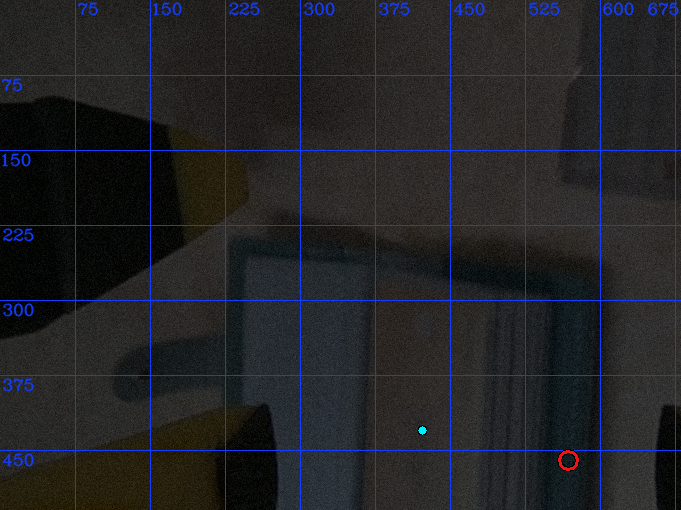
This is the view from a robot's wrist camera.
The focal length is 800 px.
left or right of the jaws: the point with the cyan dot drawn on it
The side of the gripper that the point with the cyan dot drawn on it is on is the left.

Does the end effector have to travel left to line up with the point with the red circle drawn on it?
no

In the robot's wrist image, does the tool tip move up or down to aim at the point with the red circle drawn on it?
To point straight at the point with the red circle drawn on it, the robot's hand shifts in its camera picture down.

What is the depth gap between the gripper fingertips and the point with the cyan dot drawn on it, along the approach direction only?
The axial distance from the jaws to the point with the cyan dot drawn on it is 4.2 inches.

